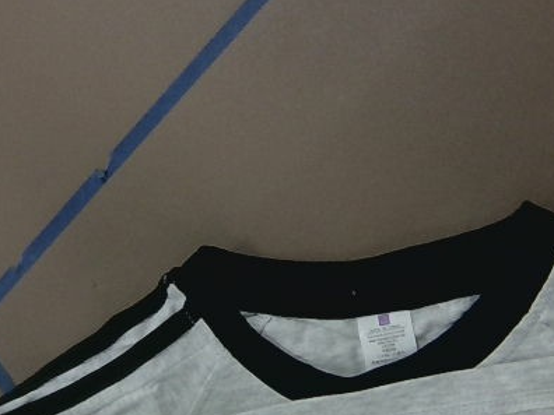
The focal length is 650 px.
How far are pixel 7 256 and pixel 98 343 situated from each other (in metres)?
0.08

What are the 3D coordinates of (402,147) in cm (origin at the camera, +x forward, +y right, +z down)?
(31.8, 6.1, -2.9)

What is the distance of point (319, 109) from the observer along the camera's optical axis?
0.33 m

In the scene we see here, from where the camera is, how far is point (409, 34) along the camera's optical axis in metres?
0.32

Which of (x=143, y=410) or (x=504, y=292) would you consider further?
(x=143, y=410)

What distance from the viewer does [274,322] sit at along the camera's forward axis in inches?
12.78

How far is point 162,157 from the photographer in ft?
1.16

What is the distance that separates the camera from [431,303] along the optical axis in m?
0.30

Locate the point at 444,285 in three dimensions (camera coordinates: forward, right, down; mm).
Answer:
(300, 78, 37)

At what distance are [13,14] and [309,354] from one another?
262 millimetres

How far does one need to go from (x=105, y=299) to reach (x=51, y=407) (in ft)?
0.21

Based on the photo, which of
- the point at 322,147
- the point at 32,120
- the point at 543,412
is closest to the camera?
the point at 543,412

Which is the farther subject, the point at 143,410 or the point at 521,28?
the point at 143,410

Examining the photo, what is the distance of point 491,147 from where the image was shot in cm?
30.6

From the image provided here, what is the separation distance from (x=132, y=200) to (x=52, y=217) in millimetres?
51

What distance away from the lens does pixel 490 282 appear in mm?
294

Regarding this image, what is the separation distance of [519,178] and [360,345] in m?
0.11

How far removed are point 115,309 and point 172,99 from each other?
0.12 m

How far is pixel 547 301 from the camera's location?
0.938 feet

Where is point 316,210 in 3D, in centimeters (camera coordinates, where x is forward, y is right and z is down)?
(32.6, 2.0, 0.1)

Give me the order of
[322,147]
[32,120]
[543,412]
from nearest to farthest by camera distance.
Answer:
[543,412] → [322,147] → [32,120]

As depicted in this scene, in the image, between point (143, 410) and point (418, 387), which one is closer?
point (418, 387)

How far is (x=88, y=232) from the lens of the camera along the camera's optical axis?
36.1cm
